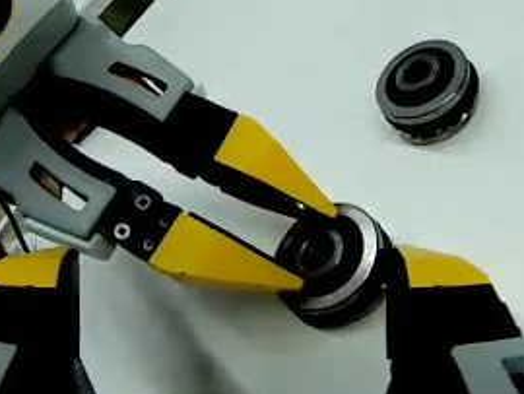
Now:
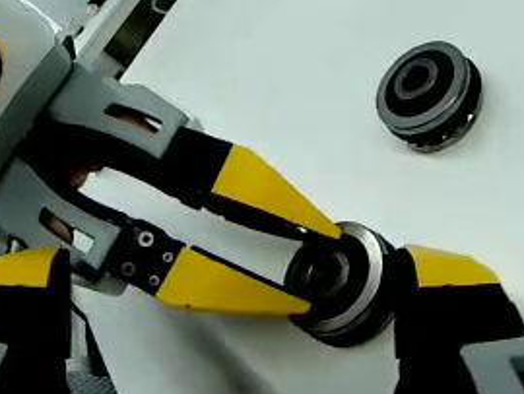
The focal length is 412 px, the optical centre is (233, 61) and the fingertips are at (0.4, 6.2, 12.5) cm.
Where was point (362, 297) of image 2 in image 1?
[354, 278]
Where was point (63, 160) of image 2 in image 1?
[58, 116]
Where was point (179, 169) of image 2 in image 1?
[180, 135]
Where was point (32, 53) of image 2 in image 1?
[42, 0]
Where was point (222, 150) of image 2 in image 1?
[227, 119]
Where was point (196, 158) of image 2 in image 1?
[200, 124]
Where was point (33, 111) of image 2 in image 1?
[35, 61]
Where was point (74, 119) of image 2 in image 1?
[76, 74]
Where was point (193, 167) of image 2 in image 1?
[194, 134]
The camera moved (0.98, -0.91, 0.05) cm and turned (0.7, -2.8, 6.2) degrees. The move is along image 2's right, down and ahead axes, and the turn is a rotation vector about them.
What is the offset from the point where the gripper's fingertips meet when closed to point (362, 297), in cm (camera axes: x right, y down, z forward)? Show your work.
Match in image 1: (354, 278)
Lens distortion: large, but it mostly cancels out here
Corrected for the turn = (354, 278) rotated by (-0.7, 2.8, -6.2) degrees = (401, 272)
Disparity in x = 401 − 362 = 39 px
Pixels from centre = 401 − 233 = 168 px
Depth = (focal length × move right − pixels from centre × move ahead) / disparity = (412 × 0.98 − 168 × 0.05) / 39 = (403.76 − 8.4) / 39 = 395.36 / 39 = 10.1 cm
Right of the camera ≈ 3.8 cm
Down from the camera ≈ 6.8 cm
Offset = (right, down, depth) − fingertips = (3.8, 6.8, 10.1) − (0.4, 6.2, 12.5) = (3.4, 0.6, -2.4) cm
Is that point where the fingertips would close? maybe
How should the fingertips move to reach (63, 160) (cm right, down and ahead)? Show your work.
Match in image 1: (58, 116)
Lens distortion: too large to triangulate
Depth by eye ≈ 16.5 cm
Right of the camera ≈ -7.4 cm
Down from the camera ≈ 4.3 cm
Offset = (right, down, depth) − fingertips = (-7.4, 4.3, 16.5) − (0.4, 6.2, 12.5) = (-7.8, -1.9, 4.0) cm
Is that point where the fingertips would close? no
